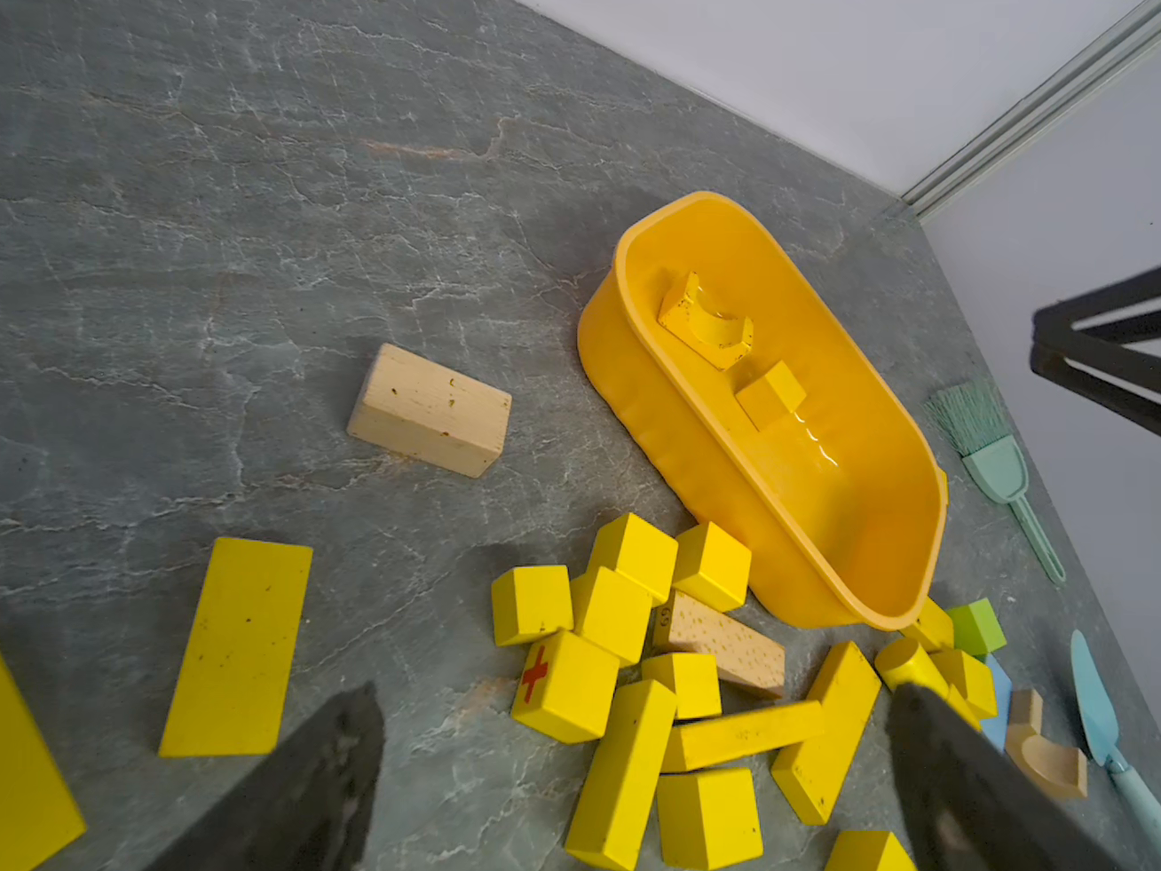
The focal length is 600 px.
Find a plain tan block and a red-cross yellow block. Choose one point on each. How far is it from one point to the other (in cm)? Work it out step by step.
Plain tan block: at (430, 414), depth: about 24.6 cm
Red-cross yellow block: at (567, 684), depth: about 23.0 cm
Offset across the image: about 11.3 cm
Depth offset = 24.6 - 23.0 = 1.6 cm
Distance = sqrt(offset across the image^2 + depth offset^2) = sqrt(11.3^2 + 1.6^2) = 11.4 cm
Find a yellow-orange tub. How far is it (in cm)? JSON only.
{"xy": [827, 488], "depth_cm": 41.7}
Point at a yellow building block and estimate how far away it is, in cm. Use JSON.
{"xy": [235, 669], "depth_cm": 18.9}
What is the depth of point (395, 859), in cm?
20.3
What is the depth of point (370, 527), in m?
0.243
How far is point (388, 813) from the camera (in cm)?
20.7
